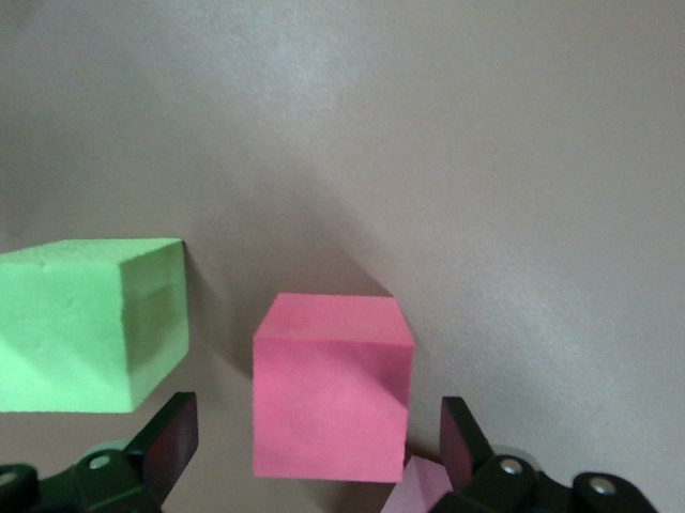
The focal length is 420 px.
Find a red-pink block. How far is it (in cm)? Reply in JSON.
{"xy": [331, 387], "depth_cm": 15.5}
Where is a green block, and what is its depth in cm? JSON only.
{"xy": [91, 325], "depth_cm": 15.2}
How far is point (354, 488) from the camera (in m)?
0.234
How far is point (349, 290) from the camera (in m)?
0.211
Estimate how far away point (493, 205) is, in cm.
20.2
